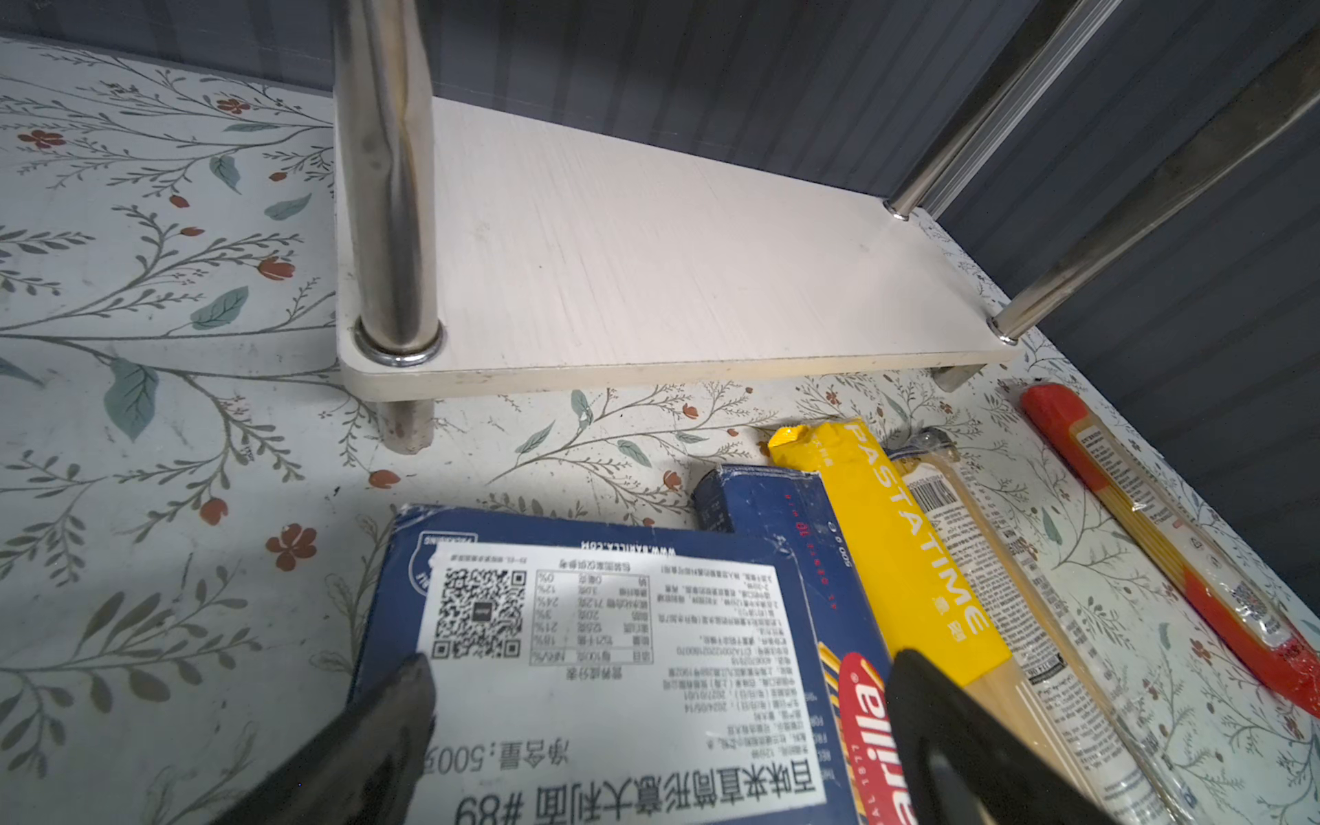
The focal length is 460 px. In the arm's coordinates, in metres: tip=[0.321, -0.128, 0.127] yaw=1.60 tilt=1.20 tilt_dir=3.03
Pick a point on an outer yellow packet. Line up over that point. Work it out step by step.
Outer yellow packet: at (928, 608)
Going straight down, the gripper lands at: (606, 718)
Gap right in the picture ≈ 0.187 m
Gap up in the picture ≈ 0.064 m
Picture right, in the arm's axes = (cos(yaw), sin(yaw)) = (cos(1.60), sin(1.60)) = (-0.029, 1.000)
Picture up, in the arm's axes = (-sin(yaw), cos(yaw)) = (-1.000, -0.029)
Move = gap right * picture right + gap up * picture up = 0.187 * (-0.029, 1.000) + 0.064 * (-1.000, -0.029) = (-0.069, 0.185) m
Target = tip + move = (0.321, -0.128) + (-0.069, 0.185) = (0.252, 0.057) m
Distance to move = sqrt((-0.069)^2 + 0.185^2) = 0.197 m
Lined up to begin with (within 0.02 m)? 0.197 >= 0.02, so no
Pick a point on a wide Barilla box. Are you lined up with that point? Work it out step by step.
Wide Barilla box: at (634, 694)
Going straight down, the gripper lands at: (606, 718)
Gap right in the picture ≈ 0.008 m
Gap up in the picture ≈ 0.006 m
Picture right, in the arm's axes = (cos(yaw), sin(yaw)) = (cos(1.60), sin(1.60)) = (-0.029, 1.000)
Picture up, in the arm's axes = (-sin(yaw), cos(yaw)) = (-1.000, -0.029)
Move = gap right * picture right + gap up * picture up = 0.008 * (-0.029, 1.000) + 0.006 * (-1.000, -0.029) = (-0.006, 0.008) m
Target = tip + move = (0.321, -0.128) + (-0.006, 0.008) = (0.315, -0.120) m
Distance to move = sqrt((-0.006)^2 + 0.008^2) = 0.010 m
Lined up (within 0.02 m)? 0.010 < 0.02, so yes
